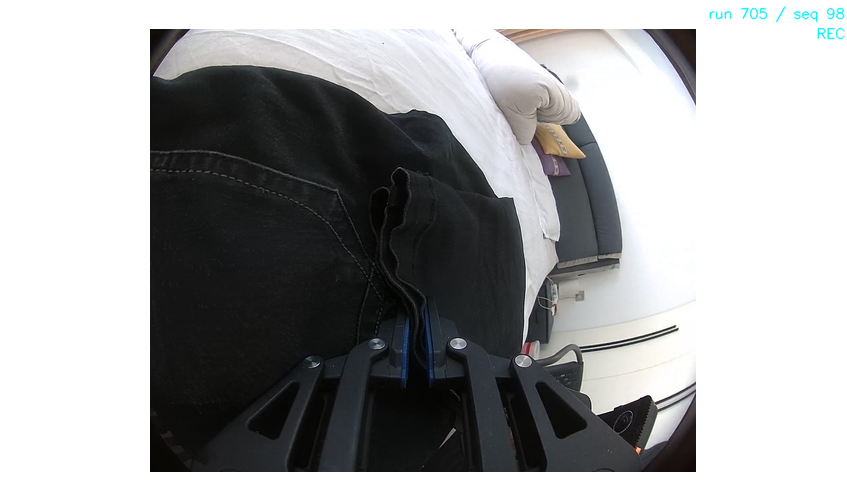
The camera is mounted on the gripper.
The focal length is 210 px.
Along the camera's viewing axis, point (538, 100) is 72.9 cm out.
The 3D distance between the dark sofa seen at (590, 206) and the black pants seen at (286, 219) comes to 178.7 cm.
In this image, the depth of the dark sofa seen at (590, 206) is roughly 121.5 cm.
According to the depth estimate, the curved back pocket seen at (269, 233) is 8.5 cm from the camera.
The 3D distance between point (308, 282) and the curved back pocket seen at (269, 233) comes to 3.3 cm.
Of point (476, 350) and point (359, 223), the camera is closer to point (476, 350).
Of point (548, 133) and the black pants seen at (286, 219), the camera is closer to the black pants seen at (286, 219).
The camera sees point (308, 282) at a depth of 9.8 cm.
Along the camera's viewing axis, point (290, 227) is 9.4 cm out.
